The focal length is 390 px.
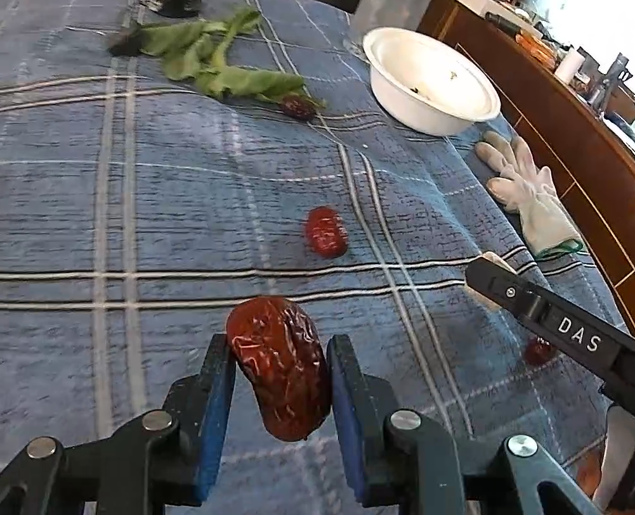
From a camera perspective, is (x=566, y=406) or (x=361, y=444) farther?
(x=566, y=406)

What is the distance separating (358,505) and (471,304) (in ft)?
0.481

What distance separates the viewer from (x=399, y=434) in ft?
0.234

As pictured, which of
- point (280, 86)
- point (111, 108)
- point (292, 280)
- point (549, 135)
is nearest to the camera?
point (292, 280)

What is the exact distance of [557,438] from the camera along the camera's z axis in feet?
0.646

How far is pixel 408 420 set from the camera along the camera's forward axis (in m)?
0.075

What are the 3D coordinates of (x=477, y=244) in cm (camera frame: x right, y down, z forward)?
(12.3, -0.9, 28.1)

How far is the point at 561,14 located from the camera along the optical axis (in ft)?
2.548

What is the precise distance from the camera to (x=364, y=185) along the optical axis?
25.5cm

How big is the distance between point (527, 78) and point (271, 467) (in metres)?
0.850

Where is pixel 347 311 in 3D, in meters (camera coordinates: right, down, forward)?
(0.015, 0.028, 0.199)

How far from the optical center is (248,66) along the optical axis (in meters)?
0.319

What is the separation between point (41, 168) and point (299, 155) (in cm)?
15.9

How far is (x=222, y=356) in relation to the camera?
103mm

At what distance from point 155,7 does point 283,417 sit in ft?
1.346

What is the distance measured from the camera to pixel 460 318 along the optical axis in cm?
22.7

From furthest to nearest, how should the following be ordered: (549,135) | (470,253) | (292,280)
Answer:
(549,135) > (470,253) > (292,280)

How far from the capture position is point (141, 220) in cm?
18.3

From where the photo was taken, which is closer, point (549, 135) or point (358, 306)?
point (358, 306)

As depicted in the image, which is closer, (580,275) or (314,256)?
(314,256)

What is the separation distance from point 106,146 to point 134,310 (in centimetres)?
10.9

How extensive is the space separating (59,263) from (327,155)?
0.175 meters

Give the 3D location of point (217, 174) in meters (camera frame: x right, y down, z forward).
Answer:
(-0.058, -0.049, 0.220)
